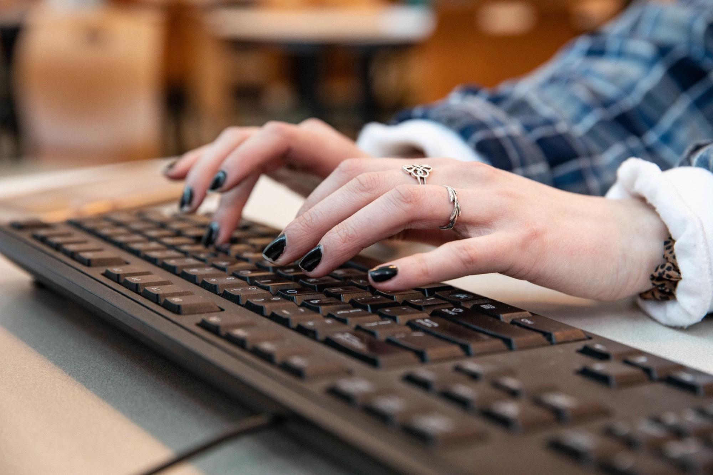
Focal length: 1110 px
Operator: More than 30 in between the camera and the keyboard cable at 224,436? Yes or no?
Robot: no
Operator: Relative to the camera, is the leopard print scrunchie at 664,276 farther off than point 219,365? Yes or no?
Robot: yes
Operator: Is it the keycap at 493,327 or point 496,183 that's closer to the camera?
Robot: the keycap at 493,327
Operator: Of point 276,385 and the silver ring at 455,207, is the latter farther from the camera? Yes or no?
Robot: yes
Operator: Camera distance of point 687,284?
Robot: approx. 47.3 cm
